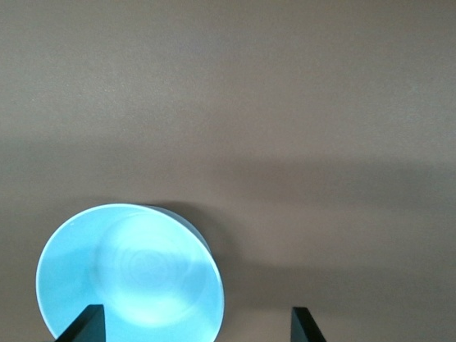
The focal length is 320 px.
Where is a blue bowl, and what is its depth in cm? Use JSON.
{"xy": [136, 260], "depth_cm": 23.1}
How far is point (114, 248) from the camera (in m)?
0.230
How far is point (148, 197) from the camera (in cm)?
22.5
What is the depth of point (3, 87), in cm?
21.8
